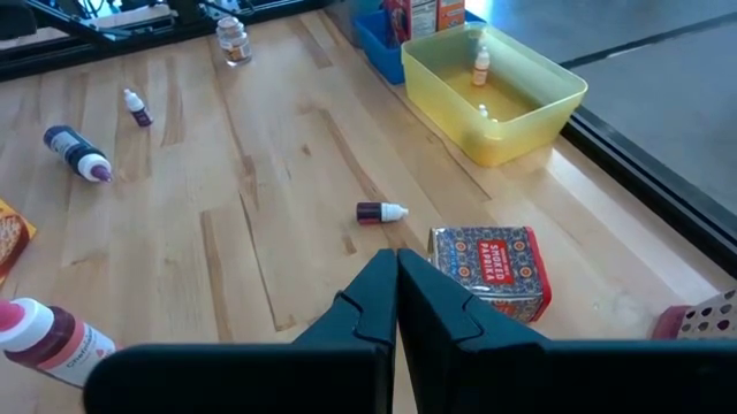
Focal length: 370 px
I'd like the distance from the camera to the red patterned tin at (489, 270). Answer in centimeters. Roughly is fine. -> 27 centimeters
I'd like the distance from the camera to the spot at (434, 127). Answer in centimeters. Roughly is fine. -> 45 centimeters
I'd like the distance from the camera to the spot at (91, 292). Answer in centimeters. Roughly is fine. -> 33 centimeters
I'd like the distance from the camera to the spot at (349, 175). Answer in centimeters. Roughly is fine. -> 41 centimeters
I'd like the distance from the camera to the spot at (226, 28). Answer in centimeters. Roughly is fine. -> 54 centimeters
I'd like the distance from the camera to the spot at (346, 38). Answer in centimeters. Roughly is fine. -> 60 centimeters
